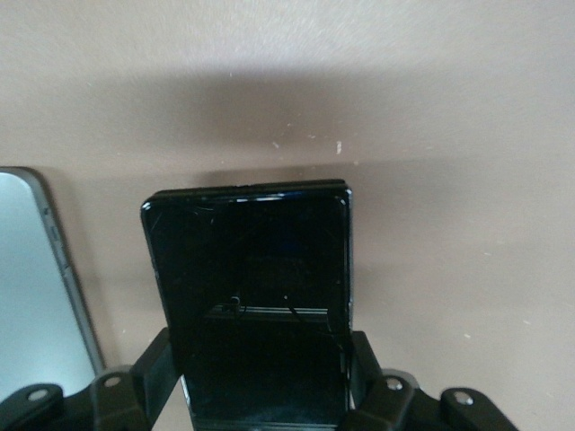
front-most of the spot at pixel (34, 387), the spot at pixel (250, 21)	the spot at pixel (34, 387)
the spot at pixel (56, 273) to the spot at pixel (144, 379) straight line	10.3 centimeters
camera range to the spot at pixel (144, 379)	11.6 centimeters
